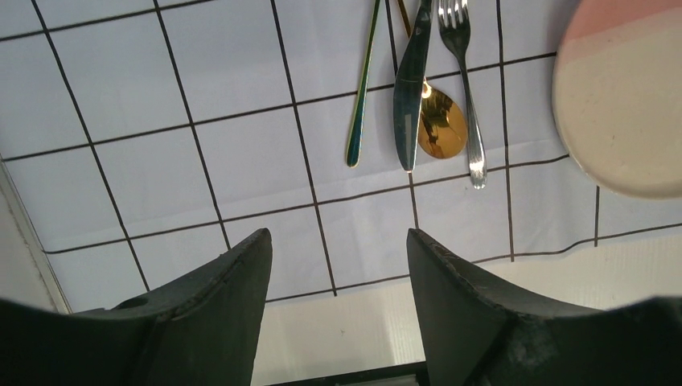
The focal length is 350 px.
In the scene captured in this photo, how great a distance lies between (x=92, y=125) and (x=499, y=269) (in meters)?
0.366

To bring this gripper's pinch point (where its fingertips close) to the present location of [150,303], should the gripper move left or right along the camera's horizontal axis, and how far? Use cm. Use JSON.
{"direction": "left", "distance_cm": 3.8}

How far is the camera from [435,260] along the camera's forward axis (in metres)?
0.104

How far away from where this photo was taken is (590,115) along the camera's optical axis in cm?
27.5

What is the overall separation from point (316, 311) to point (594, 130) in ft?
0.935

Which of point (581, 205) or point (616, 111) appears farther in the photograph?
point (581, 205)

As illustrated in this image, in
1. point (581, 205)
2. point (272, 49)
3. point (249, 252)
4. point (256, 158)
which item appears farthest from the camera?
point (581, 205)

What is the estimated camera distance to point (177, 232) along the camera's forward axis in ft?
0.970

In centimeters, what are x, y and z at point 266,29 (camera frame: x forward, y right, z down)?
(25.3, -5.6, -12.2)

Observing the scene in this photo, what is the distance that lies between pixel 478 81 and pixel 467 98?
0.015 metres

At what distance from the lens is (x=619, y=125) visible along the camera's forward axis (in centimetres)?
27.8

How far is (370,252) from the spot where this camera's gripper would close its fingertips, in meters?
0.164

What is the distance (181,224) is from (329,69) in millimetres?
178

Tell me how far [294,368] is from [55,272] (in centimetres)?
23.5

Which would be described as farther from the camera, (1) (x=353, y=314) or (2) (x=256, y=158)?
(1) (x=353, y=314)

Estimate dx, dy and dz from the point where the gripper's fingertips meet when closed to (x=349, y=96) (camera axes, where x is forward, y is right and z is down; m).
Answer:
(0.119, 0.007, -0.094)

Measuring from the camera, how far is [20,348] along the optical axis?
0.036m

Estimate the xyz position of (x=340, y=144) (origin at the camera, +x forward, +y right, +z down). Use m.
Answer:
(0.279, -0.002, -0.040)

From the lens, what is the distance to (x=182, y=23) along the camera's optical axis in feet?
0.819

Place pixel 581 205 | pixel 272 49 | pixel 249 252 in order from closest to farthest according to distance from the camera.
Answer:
pixel 249 252 < pixel 272 49 < pixel 581 205

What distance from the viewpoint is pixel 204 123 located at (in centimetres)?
27.1

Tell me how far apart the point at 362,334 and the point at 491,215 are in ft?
0.539

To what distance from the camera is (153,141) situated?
27.3 cm

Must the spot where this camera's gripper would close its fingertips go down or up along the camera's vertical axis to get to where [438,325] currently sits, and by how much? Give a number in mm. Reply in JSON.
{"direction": "down", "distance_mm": 20}

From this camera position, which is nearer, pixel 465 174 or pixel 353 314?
pixel 465 174

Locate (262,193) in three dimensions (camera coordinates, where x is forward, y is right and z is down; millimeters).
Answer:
(289, -67, -1)

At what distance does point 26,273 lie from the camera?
0.967 feet
